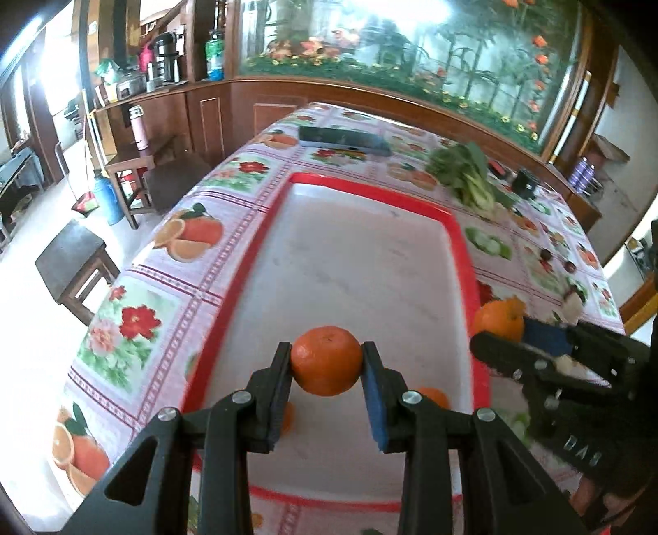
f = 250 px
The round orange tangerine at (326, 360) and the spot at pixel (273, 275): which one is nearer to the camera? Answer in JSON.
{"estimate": "round orange tangerine at (326, 360)"}
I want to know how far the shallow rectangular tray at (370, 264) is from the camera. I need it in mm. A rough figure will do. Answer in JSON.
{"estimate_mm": 242}
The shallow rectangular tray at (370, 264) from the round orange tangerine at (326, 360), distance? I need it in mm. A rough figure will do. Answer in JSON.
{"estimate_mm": 154}
